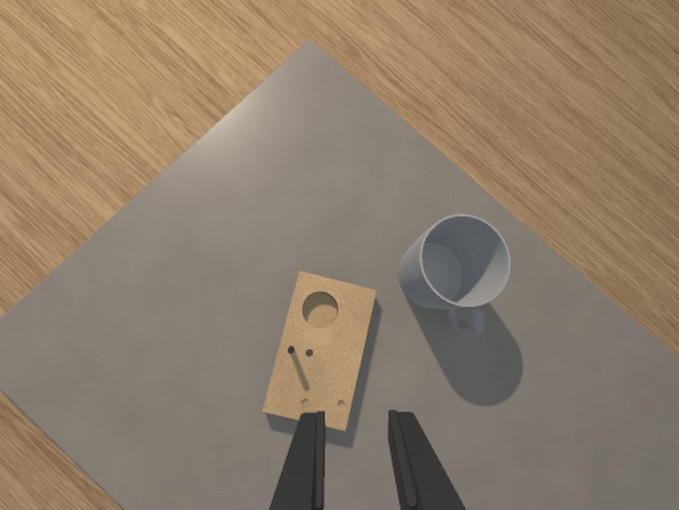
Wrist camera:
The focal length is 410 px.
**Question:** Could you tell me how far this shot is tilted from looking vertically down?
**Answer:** 12 degrees

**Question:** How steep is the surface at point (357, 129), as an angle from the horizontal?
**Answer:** 0 degrees

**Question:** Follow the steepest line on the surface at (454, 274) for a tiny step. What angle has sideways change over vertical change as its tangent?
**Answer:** 89 degrees

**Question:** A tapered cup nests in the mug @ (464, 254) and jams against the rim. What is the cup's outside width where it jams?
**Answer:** 0.08 m

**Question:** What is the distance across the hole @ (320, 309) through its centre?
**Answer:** 0.04 m

